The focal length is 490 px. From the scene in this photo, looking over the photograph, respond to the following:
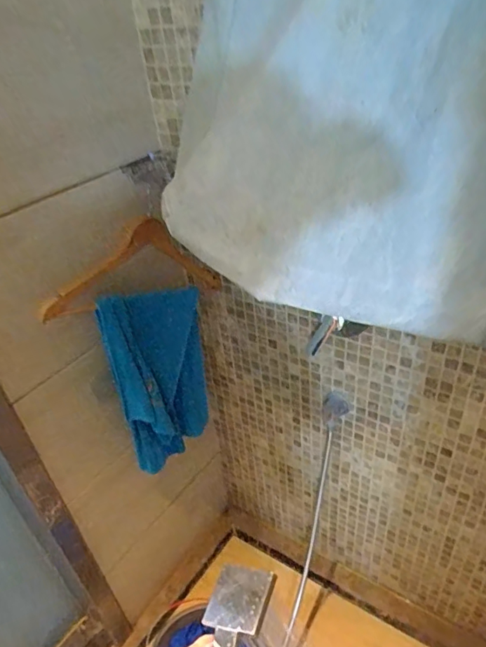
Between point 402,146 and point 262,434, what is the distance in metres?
0.895

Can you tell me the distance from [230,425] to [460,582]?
0.724 meters

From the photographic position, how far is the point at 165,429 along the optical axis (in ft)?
3.531

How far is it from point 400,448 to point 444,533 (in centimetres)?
25.9

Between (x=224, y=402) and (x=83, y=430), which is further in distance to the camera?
(x=224, y=402)

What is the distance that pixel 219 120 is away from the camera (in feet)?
2.146

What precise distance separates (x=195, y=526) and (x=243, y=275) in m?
1.049

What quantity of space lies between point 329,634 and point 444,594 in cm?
33.3

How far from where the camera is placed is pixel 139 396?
1.018 metres

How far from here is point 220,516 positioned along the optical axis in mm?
1569

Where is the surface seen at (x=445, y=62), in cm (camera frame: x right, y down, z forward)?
(22.4, -28.4, 56.9)

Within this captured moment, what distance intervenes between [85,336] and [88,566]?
0.695 m

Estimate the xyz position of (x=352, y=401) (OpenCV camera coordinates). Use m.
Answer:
(0.243, 0.175, 1.072)

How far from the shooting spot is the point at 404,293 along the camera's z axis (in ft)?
2.228

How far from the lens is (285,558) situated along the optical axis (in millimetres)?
1501

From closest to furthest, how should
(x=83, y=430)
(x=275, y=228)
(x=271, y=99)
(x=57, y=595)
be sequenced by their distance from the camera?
(x=271, y=99)
(x=275, y=228)
(x=83, y=430)
(x=57, y=595)

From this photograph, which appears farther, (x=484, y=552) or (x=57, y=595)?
(x=57, y=595)

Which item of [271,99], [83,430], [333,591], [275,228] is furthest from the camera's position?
[333,591]

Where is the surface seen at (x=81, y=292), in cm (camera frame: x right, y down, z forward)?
(-26.6, -4.8, 83.3)

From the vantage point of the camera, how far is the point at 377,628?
1268mm

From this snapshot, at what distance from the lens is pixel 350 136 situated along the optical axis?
1.964 feet

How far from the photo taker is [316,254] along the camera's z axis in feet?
2.180

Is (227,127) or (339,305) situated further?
(339,305)
